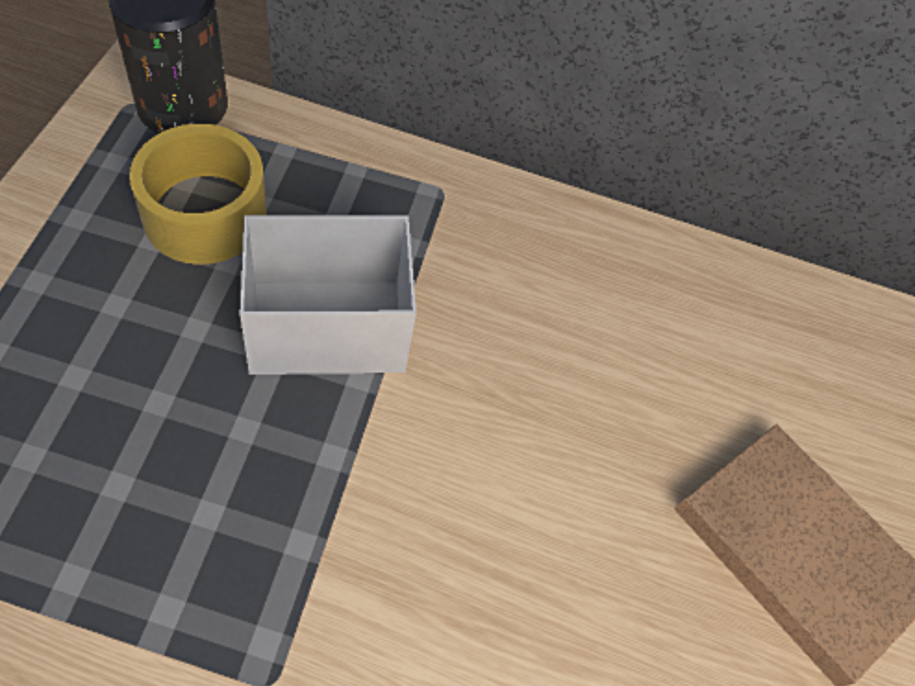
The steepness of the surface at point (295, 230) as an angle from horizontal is 90°.
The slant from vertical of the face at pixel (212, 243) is 0°.
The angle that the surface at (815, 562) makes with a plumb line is 90°.
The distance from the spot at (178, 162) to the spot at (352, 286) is 164 millimeters.
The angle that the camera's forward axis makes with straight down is 31°.
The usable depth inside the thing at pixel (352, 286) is 75 millimeters.
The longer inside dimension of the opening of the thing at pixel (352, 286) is 102 millimeters.
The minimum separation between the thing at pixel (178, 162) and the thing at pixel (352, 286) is 27 millimeters.
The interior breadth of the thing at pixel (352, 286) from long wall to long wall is 71 millimeters.
